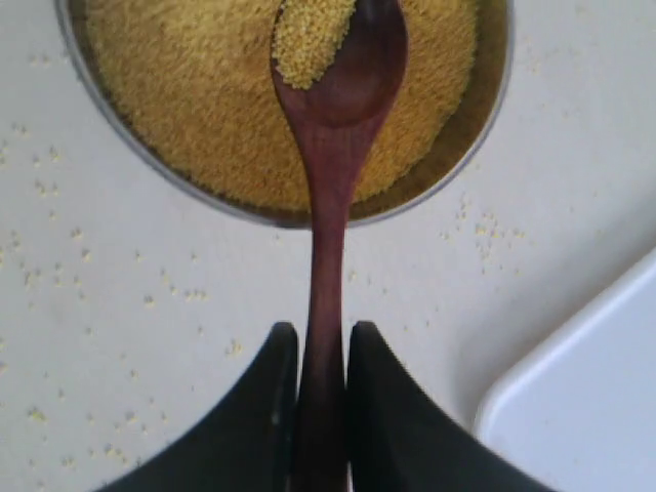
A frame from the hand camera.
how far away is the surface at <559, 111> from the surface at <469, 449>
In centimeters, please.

~23 cm

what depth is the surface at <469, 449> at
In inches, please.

Maybe 3 in.

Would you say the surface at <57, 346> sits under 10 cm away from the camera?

No.

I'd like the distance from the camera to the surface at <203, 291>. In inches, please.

That's 8 in.

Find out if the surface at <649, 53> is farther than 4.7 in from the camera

Yes.

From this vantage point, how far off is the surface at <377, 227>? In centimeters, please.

23 cm or so.

